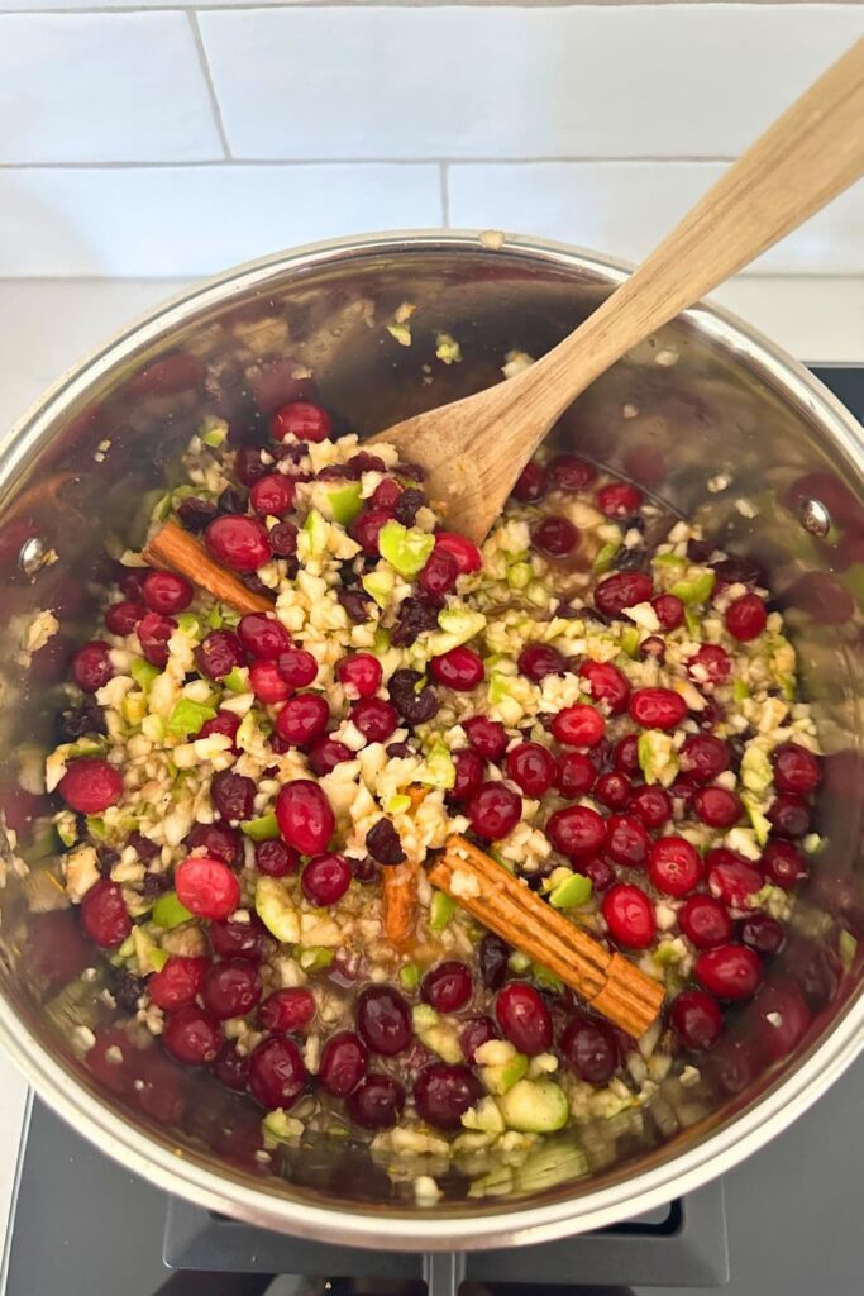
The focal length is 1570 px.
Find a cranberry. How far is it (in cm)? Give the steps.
Pixel: (305, 816)
Edge pixels: (294, 778), (316, 854)
Apparent size = sqrt((316 - 294)^2 + (854 - 778)^2) = 79 px
Real size ≈ 2.1 cm
Depth = focal length * real size / apparent size = 1570 * 2.1 / 79 = 41.7 cm
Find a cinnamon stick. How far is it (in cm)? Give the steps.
Pixel: (548, 937)
Edge pixels: (442, 854), (654, 1018)
Apparent size = sqrt((654 - 442)^2 + (1018 - 854)^2) = 268 px
Real size ≈ 7.2 cm
Depth = focal length * real size / apparent size = 1570 * 7.2 / 268 = 42.2 cm
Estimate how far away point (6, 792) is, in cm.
42.7
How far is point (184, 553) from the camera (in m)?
0.465
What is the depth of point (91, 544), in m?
0.462
